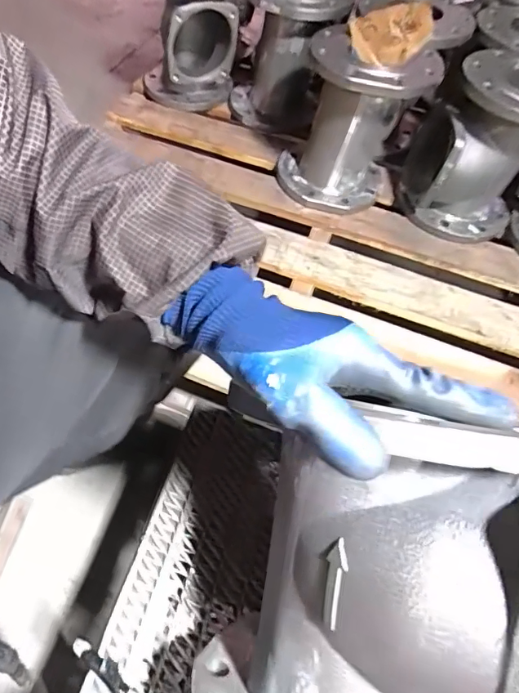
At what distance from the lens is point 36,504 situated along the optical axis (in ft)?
2.128

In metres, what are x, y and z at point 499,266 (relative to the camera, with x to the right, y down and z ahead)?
(0.411, -0.141, 0.919)

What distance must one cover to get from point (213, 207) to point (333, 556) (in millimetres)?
221

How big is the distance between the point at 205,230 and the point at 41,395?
0.188 m

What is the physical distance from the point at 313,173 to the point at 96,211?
29.23 inches

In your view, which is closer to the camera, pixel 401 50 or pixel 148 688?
pixel 148 688

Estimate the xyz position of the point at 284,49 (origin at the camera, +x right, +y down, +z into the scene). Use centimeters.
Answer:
(3.4, -60.6, 96.3)

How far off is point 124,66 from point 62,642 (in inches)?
60.05

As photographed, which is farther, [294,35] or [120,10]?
[120,10]

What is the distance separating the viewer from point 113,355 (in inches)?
13.47

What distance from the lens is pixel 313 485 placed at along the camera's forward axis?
0.305m

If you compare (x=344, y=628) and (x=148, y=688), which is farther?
(x=148, y=688)

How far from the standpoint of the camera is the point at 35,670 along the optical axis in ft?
1.737

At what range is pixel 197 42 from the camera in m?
1.041

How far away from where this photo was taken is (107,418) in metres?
0.369

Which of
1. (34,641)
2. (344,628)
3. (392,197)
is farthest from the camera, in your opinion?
(392,197)

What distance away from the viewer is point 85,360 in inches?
13.26

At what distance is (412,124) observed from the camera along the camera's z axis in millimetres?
1134

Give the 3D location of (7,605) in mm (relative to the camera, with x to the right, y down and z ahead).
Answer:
(-349, 357, 561)

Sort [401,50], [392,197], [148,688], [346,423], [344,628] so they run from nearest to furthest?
[346,423] < [344,628] < [148,688] < [401,50] < [392,197]

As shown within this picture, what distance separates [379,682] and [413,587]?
7.5 centimetres

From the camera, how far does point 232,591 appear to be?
0.461 meters

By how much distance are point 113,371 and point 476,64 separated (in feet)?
2.622
